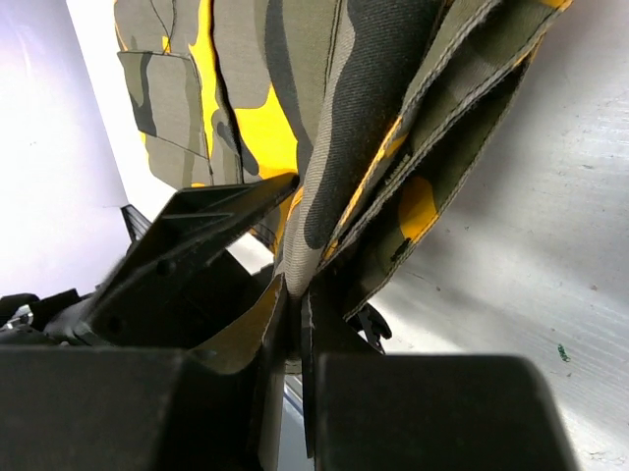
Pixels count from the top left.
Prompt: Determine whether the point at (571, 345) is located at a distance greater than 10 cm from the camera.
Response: Yep

